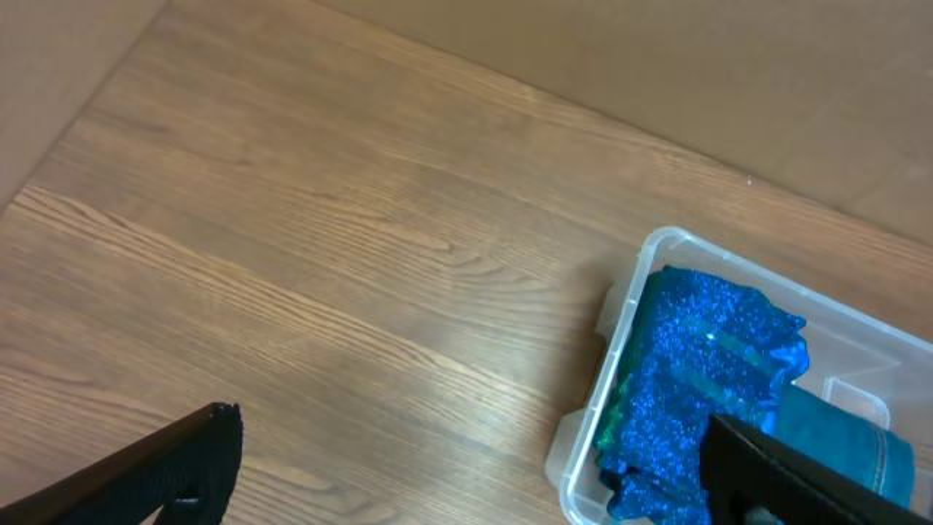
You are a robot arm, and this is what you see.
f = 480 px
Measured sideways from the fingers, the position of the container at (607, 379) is 0.12 m to the right.
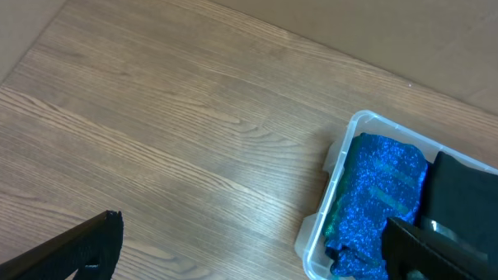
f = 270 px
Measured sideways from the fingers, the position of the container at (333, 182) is 0.13 m to the right.
